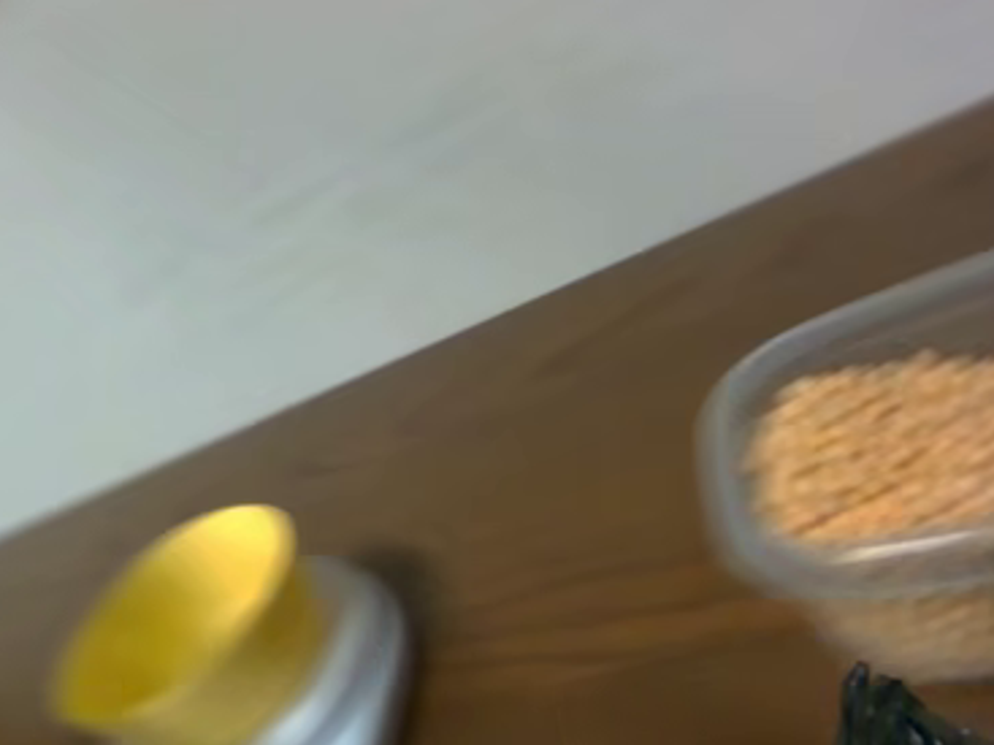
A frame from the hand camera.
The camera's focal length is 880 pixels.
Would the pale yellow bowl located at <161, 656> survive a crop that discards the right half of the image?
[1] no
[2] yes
2
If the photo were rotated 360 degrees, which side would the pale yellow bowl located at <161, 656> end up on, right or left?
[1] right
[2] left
2
